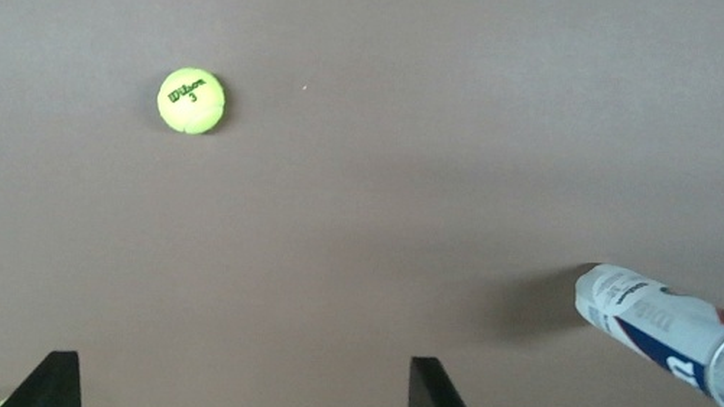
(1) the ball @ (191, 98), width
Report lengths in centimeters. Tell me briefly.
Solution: The real-world width of the ball @ (191, 98) is close to 6.8 cm.
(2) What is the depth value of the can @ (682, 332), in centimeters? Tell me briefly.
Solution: From the lens, the can @ (682, 332) is about 49.6 cm away.
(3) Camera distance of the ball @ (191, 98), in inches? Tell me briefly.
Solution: The ball @ (191, 98) is at a depth of 22.4 in.
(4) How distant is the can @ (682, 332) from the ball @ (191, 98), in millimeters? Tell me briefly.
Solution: The distance from the ball @ (191, 98) to the can @ (682, 332) is 505 mm.
